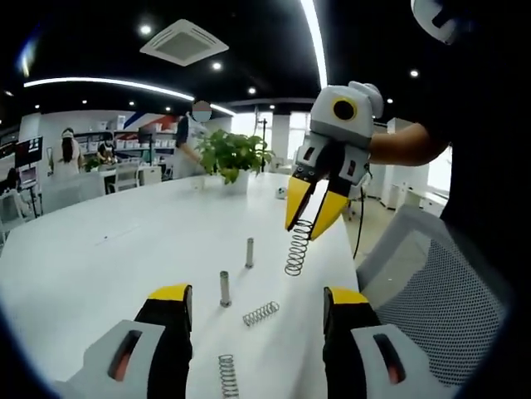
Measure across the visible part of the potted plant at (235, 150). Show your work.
Real span ≈ 24.7 cm
Edges: (216, 173), (249, 136)
Span in pixels = √((249 - 216)² + (173 - 136)²) = 50 px
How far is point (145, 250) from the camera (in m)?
0.320
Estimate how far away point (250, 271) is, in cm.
30.1
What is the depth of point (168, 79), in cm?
294.3
